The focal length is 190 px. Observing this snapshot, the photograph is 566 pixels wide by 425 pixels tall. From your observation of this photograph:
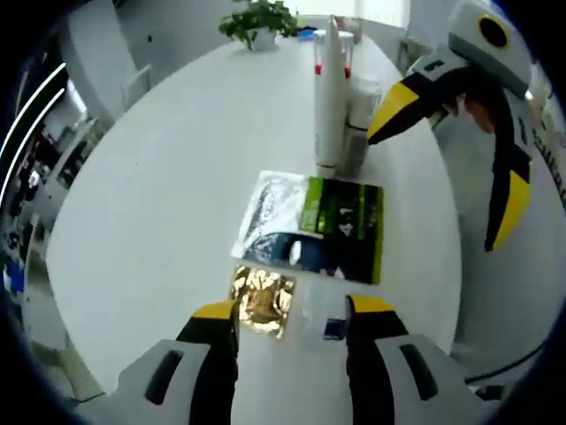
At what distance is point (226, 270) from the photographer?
0.624 feet

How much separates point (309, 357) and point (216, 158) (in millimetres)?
296

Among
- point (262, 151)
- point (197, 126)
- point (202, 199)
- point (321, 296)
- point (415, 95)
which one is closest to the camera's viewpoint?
point (415, 95)

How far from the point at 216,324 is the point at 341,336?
0.435 feet

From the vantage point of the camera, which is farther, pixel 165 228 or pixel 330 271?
pixel 165 228

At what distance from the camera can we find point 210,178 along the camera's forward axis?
25.6cm

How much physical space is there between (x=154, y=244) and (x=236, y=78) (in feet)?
1.719

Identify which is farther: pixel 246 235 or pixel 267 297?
pixel 246 235

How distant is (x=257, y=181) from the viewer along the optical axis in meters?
0.243

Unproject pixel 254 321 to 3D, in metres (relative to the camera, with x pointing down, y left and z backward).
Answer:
(0.109, 0.033, -0.162)

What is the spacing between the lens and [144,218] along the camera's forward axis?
0.236 meters

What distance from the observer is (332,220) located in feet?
0.667

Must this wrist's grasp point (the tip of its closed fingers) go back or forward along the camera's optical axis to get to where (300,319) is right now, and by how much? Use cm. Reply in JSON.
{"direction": "forward", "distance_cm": 3.7}

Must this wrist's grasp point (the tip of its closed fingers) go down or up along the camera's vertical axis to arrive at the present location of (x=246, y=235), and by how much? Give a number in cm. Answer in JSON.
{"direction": "up", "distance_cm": 2.4}

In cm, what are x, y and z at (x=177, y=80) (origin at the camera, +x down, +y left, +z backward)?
(-63.4, 53.1, -62.1)

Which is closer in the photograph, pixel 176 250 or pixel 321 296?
pixel 321 296

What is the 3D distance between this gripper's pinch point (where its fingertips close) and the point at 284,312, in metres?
0.062

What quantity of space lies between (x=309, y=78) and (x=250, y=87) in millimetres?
155

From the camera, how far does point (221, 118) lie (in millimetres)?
337

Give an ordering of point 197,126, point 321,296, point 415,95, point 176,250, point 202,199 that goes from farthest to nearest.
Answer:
point 197,126 → point 202,199 → point 176,250 → point 321,296 → point 415,95

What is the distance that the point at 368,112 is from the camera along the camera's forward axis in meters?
0.145

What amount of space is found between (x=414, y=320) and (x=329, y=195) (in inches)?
6.99

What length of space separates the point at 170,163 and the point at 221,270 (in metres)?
0.231

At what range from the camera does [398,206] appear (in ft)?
0.680

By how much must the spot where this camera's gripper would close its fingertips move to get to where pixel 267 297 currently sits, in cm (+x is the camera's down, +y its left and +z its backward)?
(3.5, 1.8, -4.9)

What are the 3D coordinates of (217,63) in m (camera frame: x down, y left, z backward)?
(-0.705, 0.335, -0.639)

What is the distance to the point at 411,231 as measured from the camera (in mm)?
190
